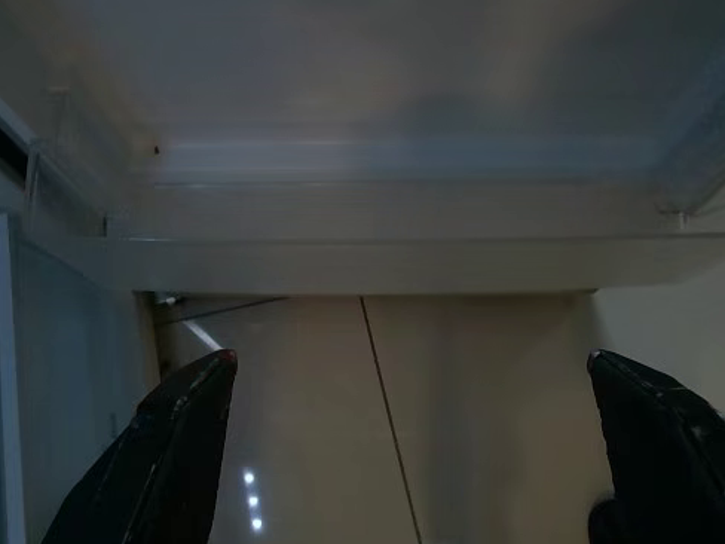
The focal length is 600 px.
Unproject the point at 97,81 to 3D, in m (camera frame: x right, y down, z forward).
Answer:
(-0.161, -0.116, 0.366)

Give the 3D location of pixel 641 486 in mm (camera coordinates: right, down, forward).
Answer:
(43, 33, 89)

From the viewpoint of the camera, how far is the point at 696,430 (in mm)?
79

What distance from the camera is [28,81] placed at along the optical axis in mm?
328

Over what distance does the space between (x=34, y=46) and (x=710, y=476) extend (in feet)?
1.21

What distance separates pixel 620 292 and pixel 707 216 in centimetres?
39.9

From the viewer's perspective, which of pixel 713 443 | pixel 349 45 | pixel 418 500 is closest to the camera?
pixel 713 443

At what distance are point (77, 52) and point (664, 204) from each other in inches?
15.34

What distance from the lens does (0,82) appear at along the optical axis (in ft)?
1.01

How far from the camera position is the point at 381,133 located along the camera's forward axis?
406mm

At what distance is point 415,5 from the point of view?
0.30 meters

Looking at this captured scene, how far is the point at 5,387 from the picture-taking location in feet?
1.35

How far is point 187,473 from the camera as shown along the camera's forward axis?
0.275 feet

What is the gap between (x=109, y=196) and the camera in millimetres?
405

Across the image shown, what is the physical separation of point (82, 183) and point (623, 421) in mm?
367

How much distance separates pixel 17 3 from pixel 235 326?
48.3cm

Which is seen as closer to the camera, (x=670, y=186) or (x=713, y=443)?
(x=713, y=443)

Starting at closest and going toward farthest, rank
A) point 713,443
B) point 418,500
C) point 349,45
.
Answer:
1. point 713,443
2. point 349,45
3. point 418,500

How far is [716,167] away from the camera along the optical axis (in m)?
0.36

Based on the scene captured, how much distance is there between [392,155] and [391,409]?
0.39m

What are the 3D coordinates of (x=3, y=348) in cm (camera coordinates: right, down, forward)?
(-25.6, 5.5, 42.2)

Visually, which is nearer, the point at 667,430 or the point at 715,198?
the point at 667,430

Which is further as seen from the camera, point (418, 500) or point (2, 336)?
point (418, 500)
